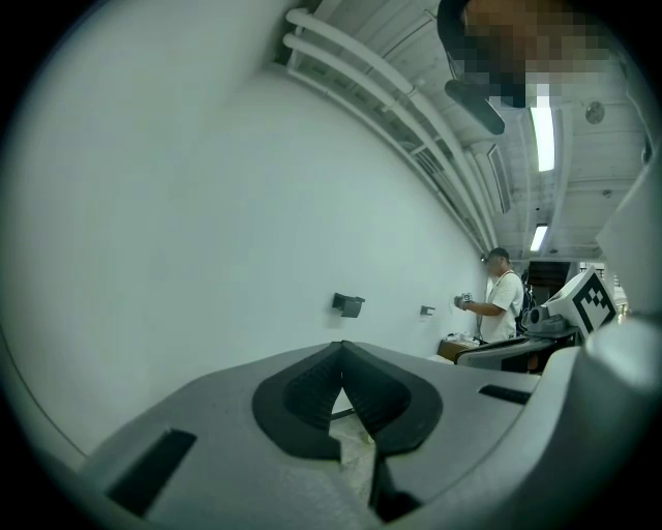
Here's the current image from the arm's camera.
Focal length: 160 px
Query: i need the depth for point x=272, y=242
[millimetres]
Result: 767 millimetres
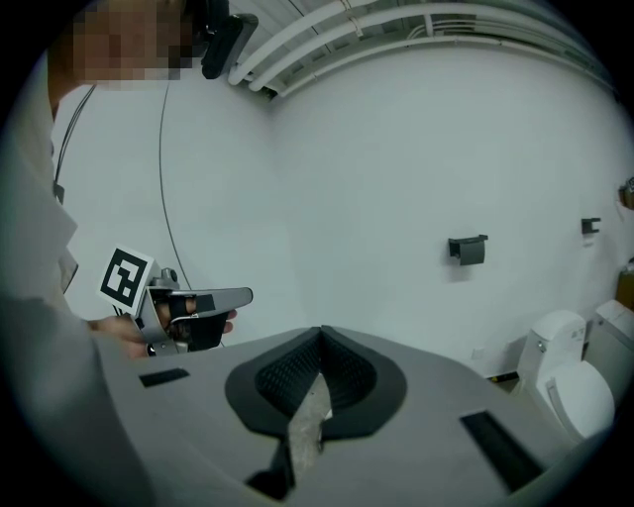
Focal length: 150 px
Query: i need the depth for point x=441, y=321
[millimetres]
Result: 676 millimetres
